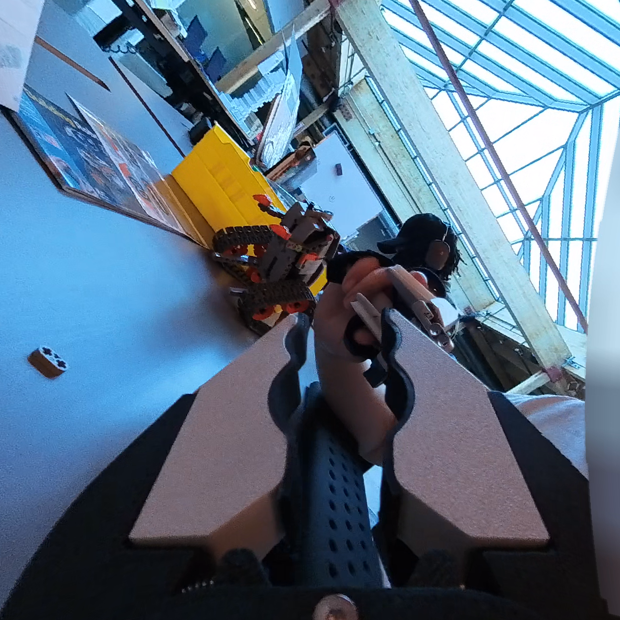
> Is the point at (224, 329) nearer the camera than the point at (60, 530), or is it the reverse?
The point at (60, 530) is closer.
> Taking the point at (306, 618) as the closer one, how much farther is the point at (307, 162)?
Around 125.2 cm deeper.
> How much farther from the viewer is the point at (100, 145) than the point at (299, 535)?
Looks like 19.7 cm.
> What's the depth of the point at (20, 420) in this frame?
Depth: 16.4 cm.
